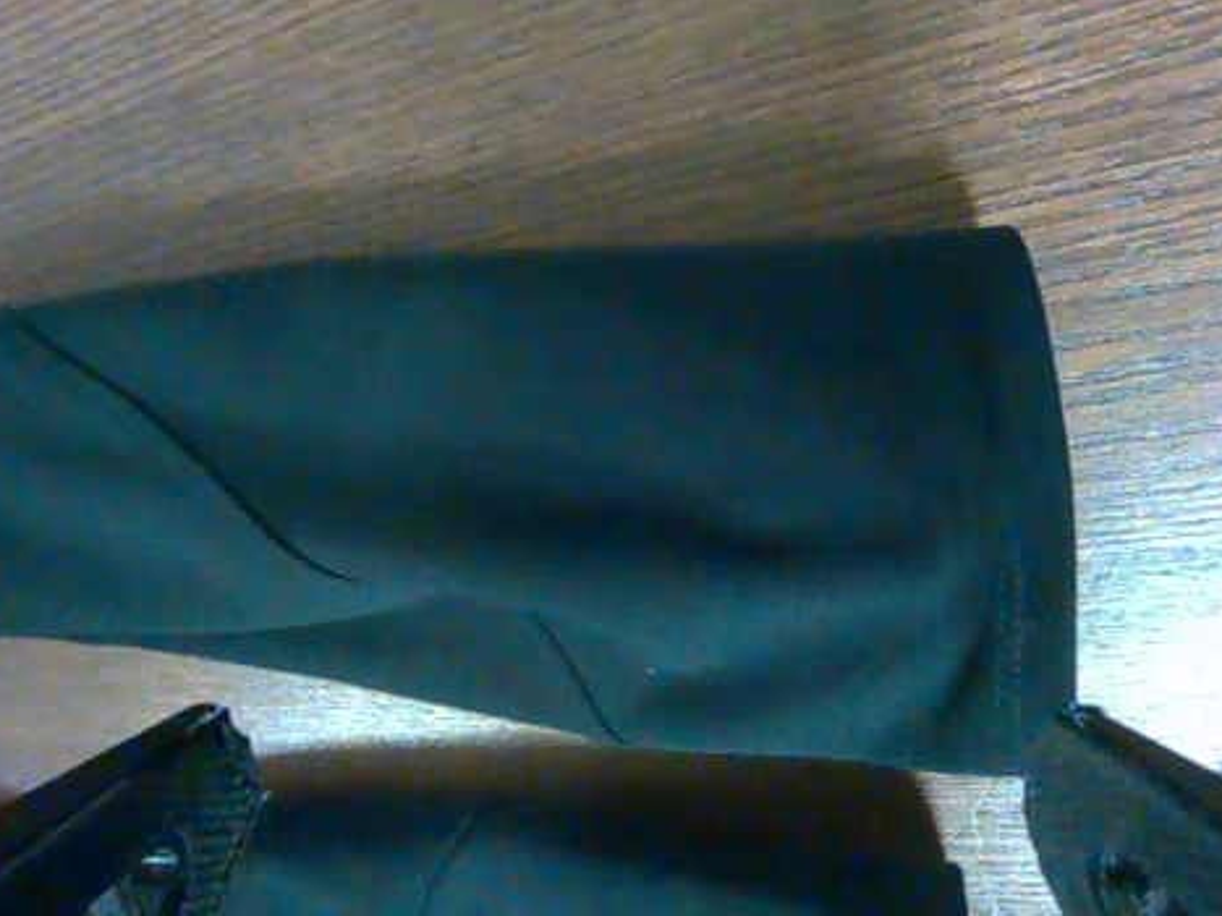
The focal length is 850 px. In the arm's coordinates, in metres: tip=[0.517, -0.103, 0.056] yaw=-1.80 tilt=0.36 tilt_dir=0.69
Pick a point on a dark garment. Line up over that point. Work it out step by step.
Dark garment: pixel (618, 495)
Going straight down, the gripper lands at: (723, 588)
Error right in the image ≈ -0.018 m
Error up in the image ≈ 0.013 m
Image right, in the arm's axes = (cos(yaw), sin(yaw)) = (cos(-1.80), sin(-1.80)) = (-0.227, -0.974)
Image up, in the arm's axes = (-sin(yaw), cos(yaw)) = (0.974, -0.227)
Move = error right × image right + error up × image up = -0.018 × (-0.227, -0.974) + 0.013 × (0.974, -0.227) = (0.017, 0.015) m
New position = tip + move = (0.517, -0.103) + (0.017, 0.015) = (0.534, -0.088) m
Length of the move = √(0.017² + 0.015²) = 0.023 m
Lined up to begin with (within 0.02 m)? 0.023 ≥ 0.02, so no
